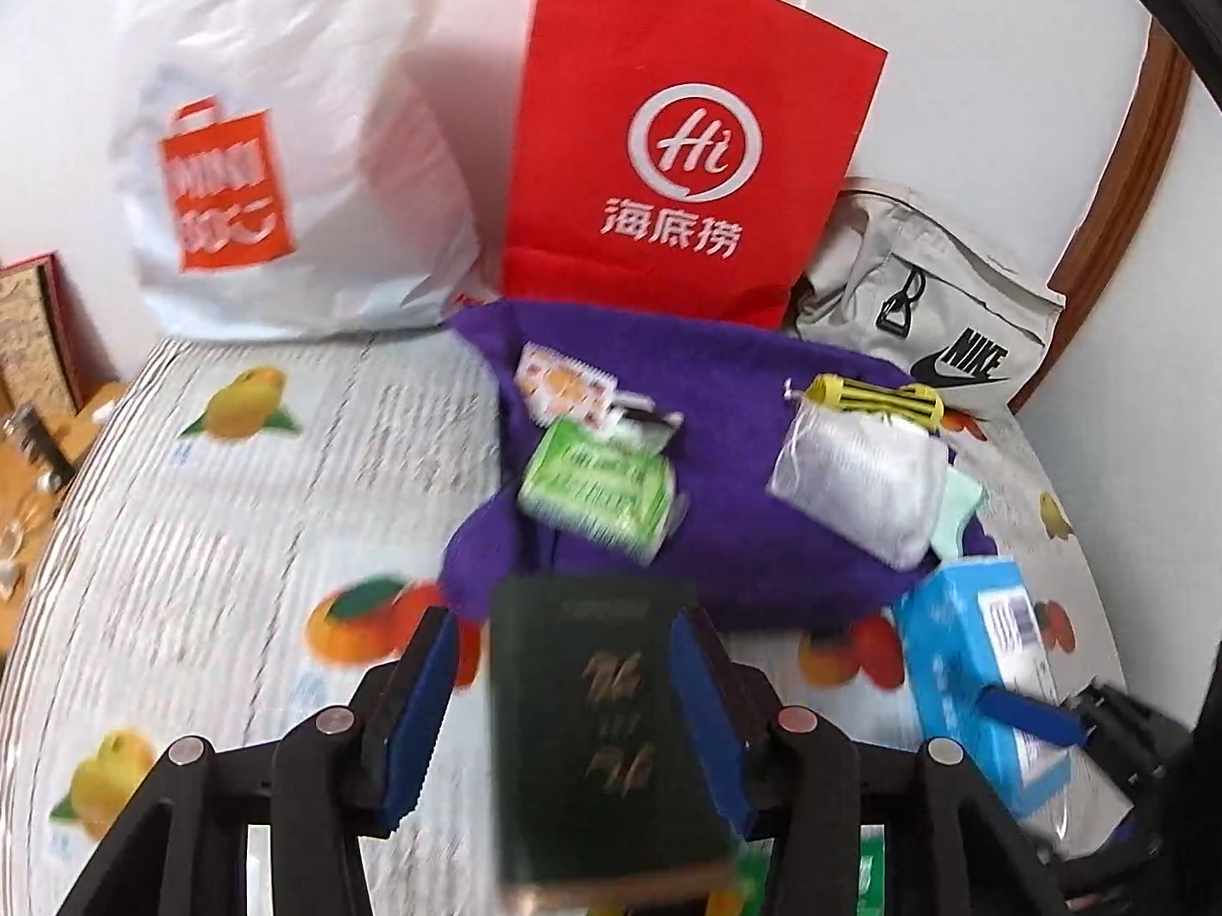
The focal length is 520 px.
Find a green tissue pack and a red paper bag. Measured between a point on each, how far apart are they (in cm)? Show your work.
Green tissue pack: at (600, 484), depth ≈ 25.0 cm
Red paper bag: at (686, 140), depth ≈ 27.1 cm
Difference in the image plane ≈ 22.5 cm
Depth difference = 27.1 − 25.0 = 2.1 cm
Total distance = √(difference in the image plane² + depth difference²) = √(22.5² + 2.1²) = 22.6 cm
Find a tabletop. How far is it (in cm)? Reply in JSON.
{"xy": [234, 575], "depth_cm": 22.1}
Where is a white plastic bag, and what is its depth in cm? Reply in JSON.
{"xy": [275, 176], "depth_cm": 20.0}
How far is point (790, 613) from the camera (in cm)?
23.4
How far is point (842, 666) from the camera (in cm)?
24.8
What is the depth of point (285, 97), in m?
0.170
